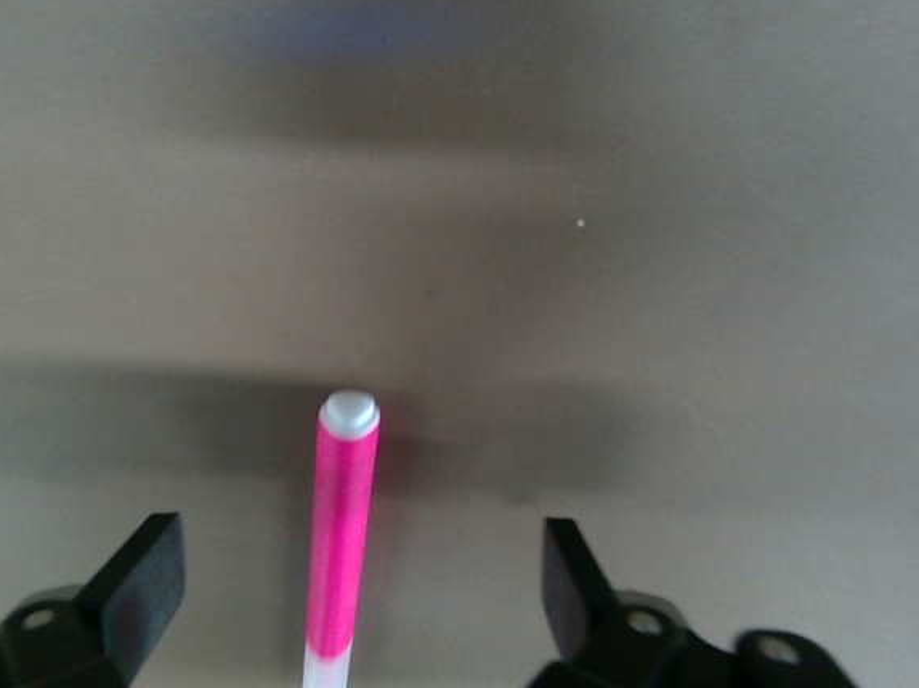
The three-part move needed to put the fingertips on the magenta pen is 0.9cm to the left, 1.2cm down and 1.4cm forward.
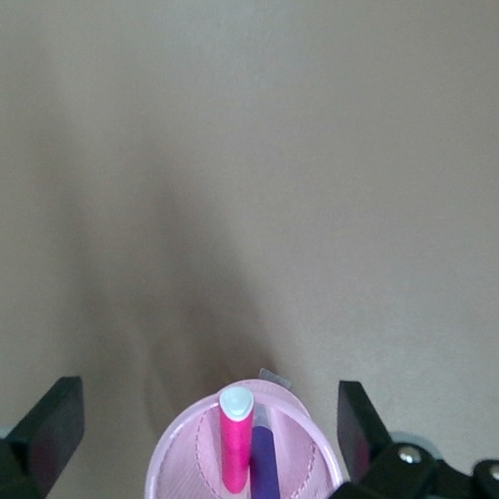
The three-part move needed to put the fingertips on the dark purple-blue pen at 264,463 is 2.2cm to the right, 6.1cm down and 4.3cm forward.
